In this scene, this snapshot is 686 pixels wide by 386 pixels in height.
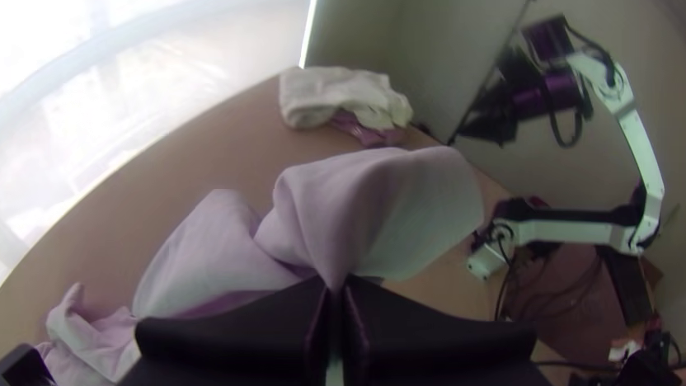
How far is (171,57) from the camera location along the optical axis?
2.033 feet

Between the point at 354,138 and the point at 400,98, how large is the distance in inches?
5.73

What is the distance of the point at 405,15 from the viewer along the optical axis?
5.087ft

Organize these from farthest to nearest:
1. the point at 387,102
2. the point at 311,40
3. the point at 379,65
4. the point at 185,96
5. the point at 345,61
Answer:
the point at 379,65 → the point at 345,61 → the point at 311,40 → the point at 185,96 → the point at 387,102

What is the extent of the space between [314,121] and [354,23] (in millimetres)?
963

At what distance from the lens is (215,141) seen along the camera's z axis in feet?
1.767

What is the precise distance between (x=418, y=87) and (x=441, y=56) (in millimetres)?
305

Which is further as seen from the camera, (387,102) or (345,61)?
(345,61)

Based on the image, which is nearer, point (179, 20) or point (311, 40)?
point (179, 20)

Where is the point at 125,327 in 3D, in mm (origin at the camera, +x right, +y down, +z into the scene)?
(-305, 185, 279)

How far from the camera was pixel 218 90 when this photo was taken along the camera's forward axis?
84.7 cm

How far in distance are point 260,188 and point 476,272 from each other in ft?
1.427

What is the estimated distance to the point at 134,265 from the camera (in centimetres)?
34.3

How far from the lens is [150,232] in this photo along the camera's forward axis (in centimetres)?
38.4

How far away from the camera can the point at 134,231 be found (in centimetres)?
37.6

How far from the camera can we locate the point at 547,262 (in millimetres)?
728

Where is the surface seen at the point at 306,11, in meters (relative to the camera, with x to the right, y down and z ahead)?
(-0.136, -0.711, 0.941)
